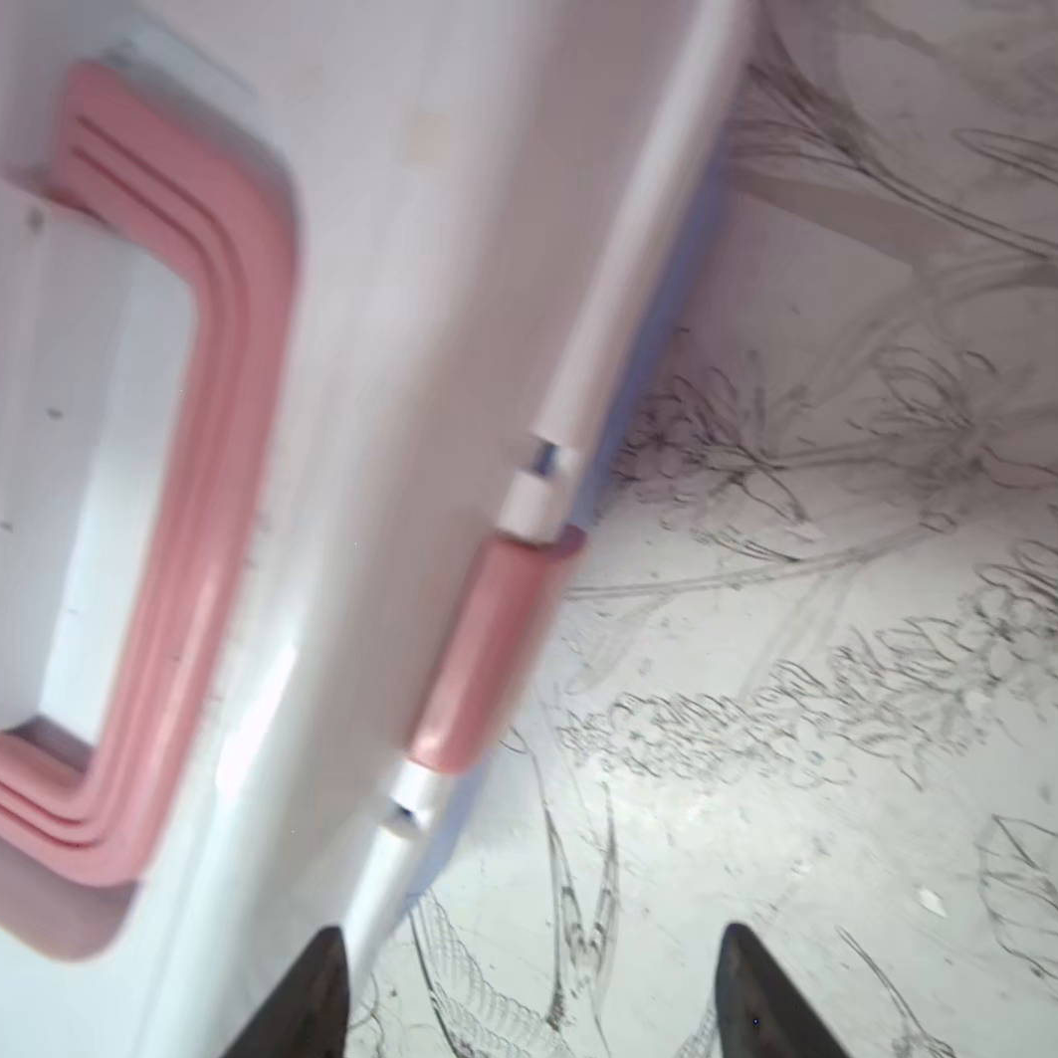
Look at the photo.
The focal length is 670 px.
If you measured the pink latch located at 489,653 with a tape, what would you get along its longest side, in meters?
0.050
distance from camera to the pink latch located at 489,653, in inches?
5.2
